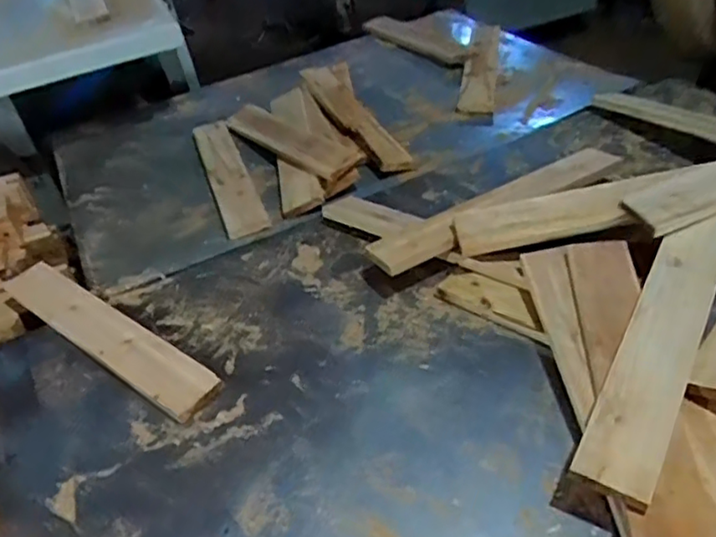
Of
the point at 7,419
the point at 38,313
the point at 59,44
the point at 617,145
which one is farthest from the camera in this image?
the point at 59,44

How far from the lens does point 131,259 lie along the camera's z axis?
126.0cm

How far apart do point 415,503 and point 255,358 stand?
13.77 inches

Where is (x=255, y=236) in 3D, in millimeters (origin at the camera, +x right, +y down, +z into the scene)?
(-197, -62, 1223)

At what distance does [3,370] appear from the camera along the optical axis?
1029 mm

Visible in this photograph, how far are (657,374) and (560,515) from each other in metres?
0.211

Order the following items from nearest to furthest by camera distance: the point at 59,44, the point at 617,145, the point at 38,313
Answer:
the point at 38,313
the point at 617,145
the point at 59,44

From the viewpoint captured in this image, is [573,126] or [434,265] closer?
[434,265]

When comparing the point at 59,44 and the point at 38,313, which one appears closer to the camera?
the point at 38,313

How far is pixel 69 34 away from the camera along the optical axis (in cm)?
175.2

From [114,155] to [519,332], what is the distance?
124.5cm

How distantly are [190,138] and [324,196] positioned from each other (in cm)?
59.6

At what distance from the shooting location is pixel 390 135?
1.489 metres

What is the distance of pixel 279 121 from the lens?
4.980ft

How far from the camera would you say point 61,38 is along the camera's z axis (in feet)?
5.803

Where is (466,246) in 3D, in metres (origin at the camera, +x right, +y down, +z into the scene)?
(0.177, -0.036, 1.038)

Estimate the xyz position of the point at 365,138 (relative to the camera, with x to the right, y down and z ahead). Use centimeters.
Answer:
(1.7, -30.5, 148.7)

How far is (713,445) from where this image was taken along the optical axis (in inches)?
28.13

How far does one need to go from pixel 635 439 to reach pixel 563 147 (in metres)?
0.745

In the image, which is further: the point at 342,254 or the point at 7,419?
the point at 342,254

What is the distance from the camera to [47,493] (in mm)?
835

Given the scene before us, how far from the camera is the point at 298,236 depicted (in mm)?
1208

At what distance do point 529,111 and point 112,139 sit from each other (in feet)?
3.688
